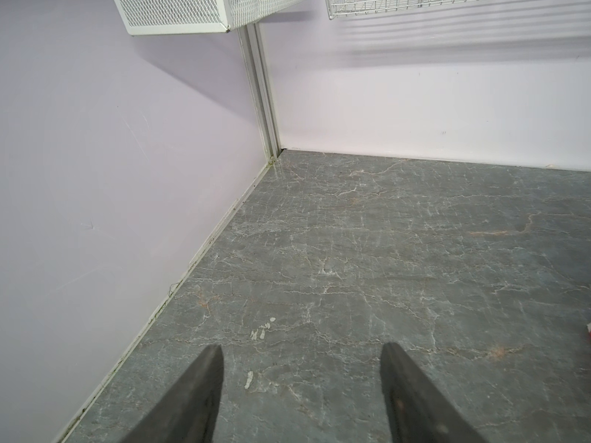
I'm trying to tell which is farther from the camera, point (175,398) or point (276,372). Point (276,372) lies farther out.
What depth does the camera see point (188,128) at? Approximately 0.431 m.
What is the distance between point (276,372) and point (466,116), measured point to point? The distance is about 0.537 m.
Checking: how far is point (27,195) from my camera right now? It's roughly 0.260 m from the lens.
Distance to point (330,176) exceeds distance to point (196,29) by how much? The gap is 0.277 m.
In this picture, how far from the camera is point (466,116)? Its depth is about 0.482 m.
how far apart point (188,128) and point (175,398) Close to 0.438 m.
